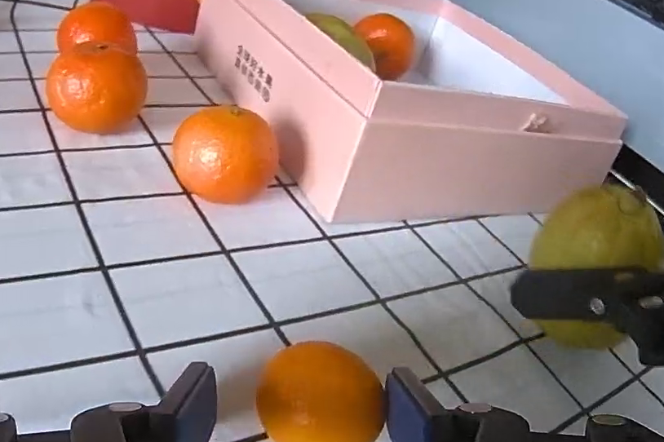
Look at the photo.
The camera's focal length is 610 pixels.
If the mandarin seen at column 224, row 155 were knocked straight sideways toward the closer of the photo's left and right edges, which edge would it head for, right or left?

left

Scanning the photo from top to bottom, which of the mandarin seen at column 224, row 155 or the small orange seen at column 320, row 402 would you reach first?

the mandarin

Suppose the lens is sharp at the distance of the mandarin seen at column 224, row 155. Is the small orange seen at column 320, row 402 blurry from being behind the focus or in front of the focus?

in front of the focus

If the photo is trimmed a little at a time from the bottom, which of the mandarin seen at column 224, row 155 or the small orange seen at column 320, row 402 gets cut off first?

the small orange

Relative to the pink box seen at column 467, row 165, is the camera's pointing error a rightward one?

no

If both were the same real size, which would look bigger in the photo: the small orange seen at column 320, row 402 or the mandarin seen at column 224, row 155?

the small orange

